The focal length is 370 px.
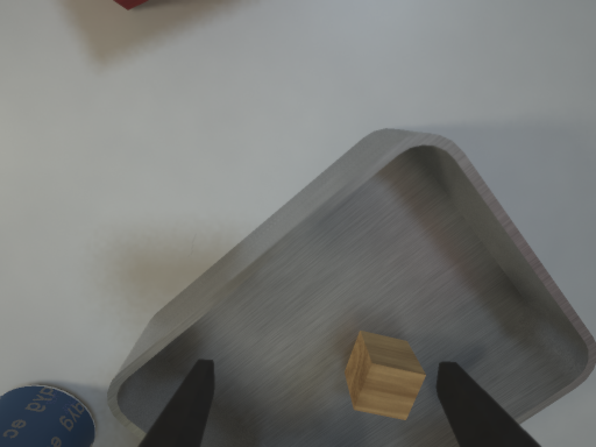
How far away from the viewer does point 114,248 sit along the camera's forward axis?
0.17 meters

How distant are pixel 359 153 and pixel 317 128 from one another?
26mm

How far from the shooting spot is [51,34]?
0.477 feet

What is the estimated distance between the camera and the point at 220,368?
0.620 ft

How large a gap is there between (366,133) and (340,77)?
2.6 cm

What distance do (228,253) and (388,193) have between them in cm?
7.8

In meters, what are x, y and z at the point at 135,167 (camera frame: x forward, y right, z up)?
(0.161, -0.071, 0.025)

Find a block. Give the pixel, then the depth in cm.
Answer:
(383, 375), 16.4 cm

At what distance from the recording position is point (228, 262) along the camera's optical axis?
156 mm

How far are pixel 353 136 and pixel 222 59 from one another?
0.06 metres

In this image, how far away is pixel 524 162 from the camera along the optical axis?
0.17 metres

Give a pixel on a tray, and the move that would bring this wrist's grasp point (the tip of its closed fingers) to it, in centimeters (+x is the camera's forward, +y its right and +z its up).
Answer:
[348, 279], offset (6.7, 1.6, 1.8)

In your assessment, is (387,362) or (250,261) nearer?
(250,261)

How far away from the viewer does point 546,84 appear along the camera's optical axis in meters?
0.16

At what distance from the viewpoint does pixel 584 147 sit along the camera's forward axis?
168mm

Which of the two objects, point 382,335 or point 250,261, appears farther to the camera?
point 382,335

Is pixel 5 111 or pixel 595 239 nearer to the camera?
pixel 5 111

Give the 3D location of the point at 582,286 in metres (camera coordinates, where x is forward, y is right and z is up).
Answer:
(0.189, 0.145, -0.032)

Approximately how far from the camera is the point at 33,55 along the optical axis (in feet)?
0.48
